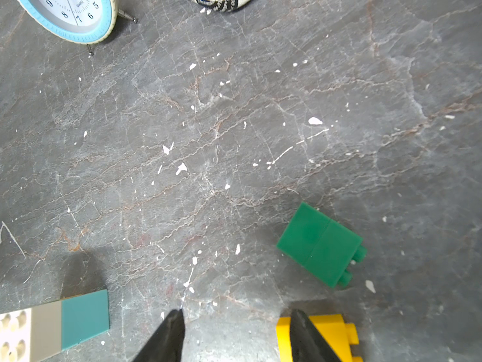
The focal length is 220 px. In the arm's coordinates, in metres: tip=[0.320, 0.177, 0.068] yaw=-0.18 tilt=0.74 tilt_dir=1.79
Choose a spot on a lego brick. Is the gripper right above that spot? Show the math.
Lego brick: pixel (85, 309)
Where the gripper would land: (268, 292)
Gap right in the picture: about -0.144 m
Gap up in the picture: about -0.018 m
Picture right, in the arm's axes = (cos(yaw), sin(yaw)) = (cos(-0.18), sin(-0.18)) = (0.984, -0.179)
Picture up, in the arm's axes = (-sin(yaw), cos(yaw)) = (0.179, 0.984)
Move = gap right * picture right + gap up * picture up = -0.144 * (0.984, -0.179) + (-0.018) * (0.179, 0.984) = (-0.145, 0.008) m
New position = tip + move = (0.320, 0.177) + (-0.145, 0.008) = (0.175, 0.185) m
Length of the move = sqrt((-0.145)^2 + 0.008^2) = 0.145 m
Lined up (within 0.02 m)? 0.145 >= 0.02, so no
